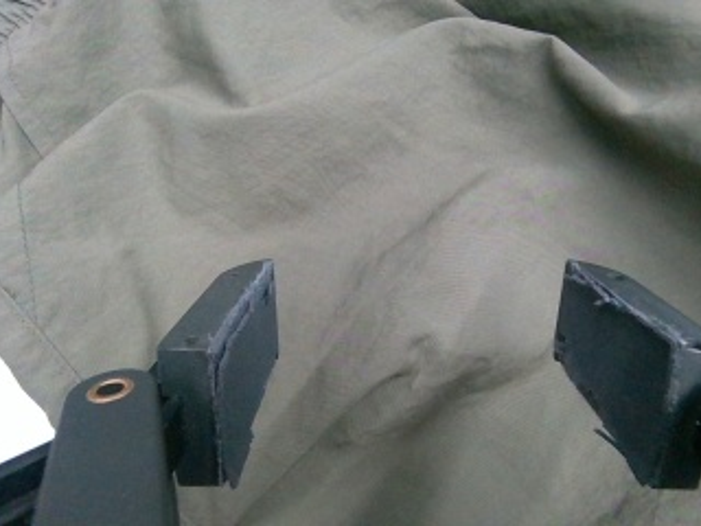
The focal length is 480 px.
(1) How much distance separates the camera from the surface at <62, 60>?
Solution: 210 mm.
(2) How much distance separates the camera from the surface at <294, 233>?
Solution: 170 mm.
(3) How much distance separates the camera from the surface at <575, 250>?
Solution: 165 mm.
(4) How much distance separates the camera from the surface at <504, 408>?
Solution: 128 mm.
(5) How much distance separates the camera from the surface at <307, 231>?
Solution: 170 mm.
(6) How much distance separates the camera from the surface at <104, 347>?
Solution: 139 mm.
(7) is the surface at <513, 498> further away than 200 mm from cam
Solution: No.
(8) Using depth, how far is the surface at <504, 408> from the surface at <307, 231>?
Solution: 88 mm.
